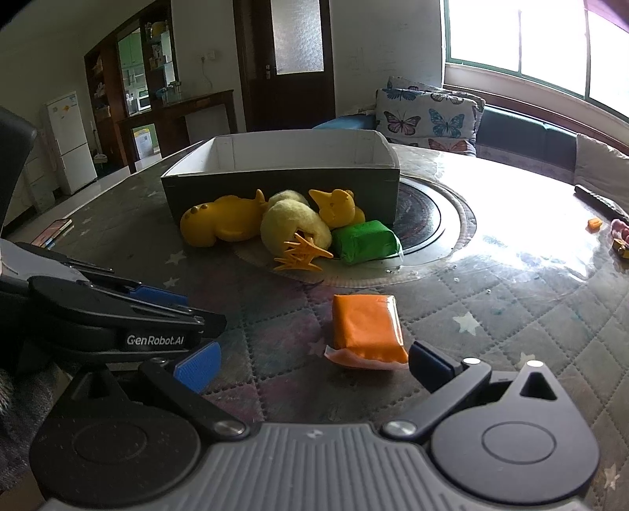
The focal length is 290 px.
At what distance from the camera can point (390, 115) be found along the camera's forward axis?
1.497m

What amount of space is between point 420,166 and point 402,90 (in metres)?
1.309

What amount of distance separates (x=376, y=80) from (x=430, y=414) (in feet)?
7.188

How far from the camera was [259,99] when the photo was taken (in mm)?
2318

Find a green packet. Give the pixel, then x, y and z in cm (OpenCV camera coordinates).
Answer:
[363, 242], at (4.6, -2.7, 26.6)

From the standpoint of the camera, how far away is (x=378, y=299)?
202 millimetres

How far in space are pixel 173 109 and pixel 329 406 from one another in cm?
238.2

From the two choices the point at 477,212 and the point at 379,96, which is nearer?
the point at 477,212

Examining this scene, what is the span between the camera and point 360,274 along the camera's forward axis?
260 millimetres

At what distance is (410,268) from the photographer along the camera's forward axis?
0.265 m

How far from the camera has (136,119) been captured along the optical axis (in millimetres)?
1901

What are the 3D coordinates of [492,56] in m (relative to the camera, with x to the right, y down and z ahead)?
(1.554, -1.867, 1.648)

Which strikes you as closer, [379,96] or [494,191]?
[494,191]

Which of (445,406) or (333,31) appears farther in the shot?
(333,31)

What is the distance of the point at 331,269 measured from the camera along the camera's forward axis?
267 millimetres

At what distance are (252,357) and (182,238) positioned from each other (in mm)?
203

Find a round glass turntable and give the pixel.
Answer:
(440, 219)

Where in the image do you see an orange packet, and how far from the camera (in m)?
[365, 328], 0.181 m

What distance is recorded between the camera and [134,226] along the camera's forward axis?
0.373m

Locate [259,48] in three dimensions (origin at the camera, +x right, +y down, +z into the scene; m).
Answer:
(-0.492, -2.018, 2.041)
